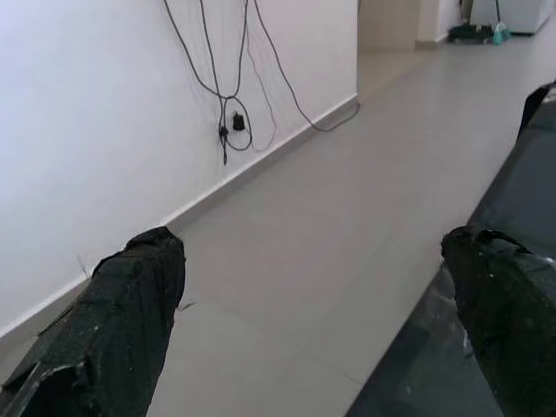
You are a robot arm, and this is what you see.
please estimate depth for point (389, 411)
Give it in centimeters. Format: JSON
=> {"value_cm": 21.0}
please estimate depth for point (426, 387)
Give it in centimeters. Format: JSON
=> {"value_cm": 21.8}
please estimate depth for point (379, 415)
Give it in centimeters. Format: JSON
=> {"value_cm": 20.9}
please estimate depth for point (196, 85)
Give it in centimeters. Format: JSON
=> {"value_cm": 136.1}
please estimate depth for point (101, 281)
Give it in centimeters. Format: JSON
=> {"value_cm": 7.5}
